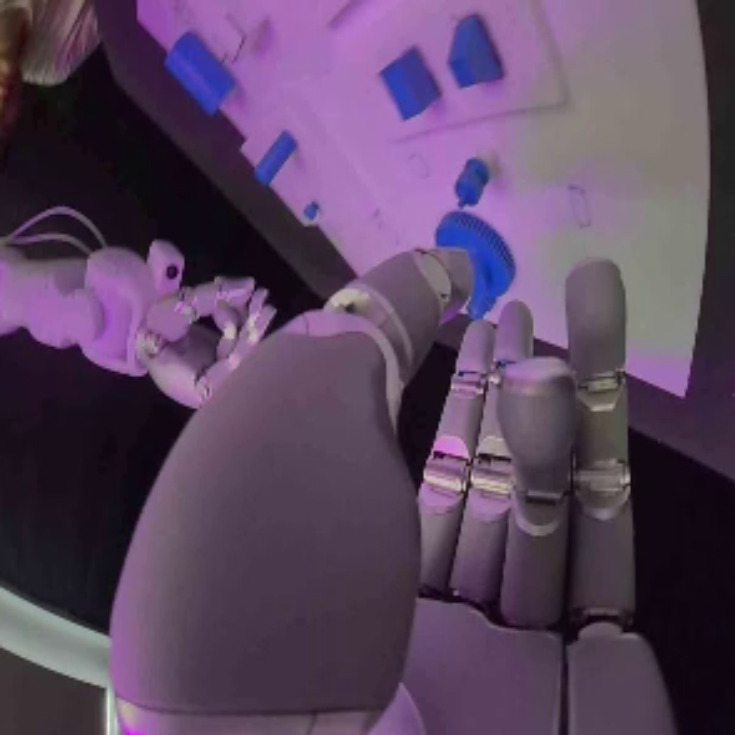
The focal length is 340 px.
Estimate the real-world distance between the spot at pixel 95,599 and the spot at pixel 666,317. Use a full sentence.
The direct distance between the spot at pixel 95,599 and the spot at pixel 666,317 works out to 2219 mm.
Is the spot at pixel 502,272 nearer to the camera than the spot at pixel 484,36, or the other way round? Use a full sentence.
The nearer to the camera, of the spot at pixel 484,36 and the spot at pixel 502,272, is the spot at pixel 484,36.
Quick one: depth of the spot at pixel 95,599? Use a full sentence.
The distance from the camera to the spot at pixel 95,599 is 1284 mm.
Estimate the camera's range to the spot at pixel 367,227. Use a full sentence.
The estimated depth of the spot at pixel 367,227 from the camera is 331 mm.
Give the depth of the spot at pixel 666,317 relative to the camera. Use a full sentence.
Relative to the camera, the spot at pixel 666,317 sits at a depth of 139 mm.
